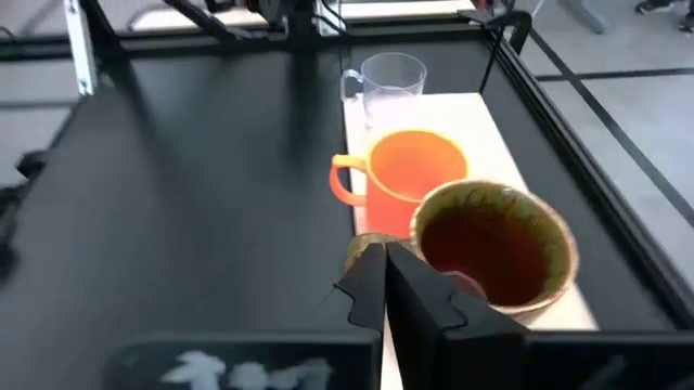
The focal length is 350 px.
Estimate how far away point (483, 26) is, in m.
0.67
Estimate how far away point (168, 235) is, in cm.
40.8
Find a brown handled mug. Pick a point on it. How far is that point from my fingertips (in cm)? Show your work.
Where the fingertips would meet: pixel (383, 255), depth ≈ 10.9 cm
Brown handled mug: pixel (493, 244), depth ≈ 27.1 cm
Ahead = object depth - fingertip depth = 27.1 - 10.9 = 16.2 cm
Right of the fingertips ≈ 10.1 cm
Down from the fingertips ≈ 1.9 cm
Total distance = √(ahead² + right² + down²) = √(16.2² + 10.1² + 1.9²) = 19.2 cm
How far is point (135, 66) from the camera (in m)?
0.62
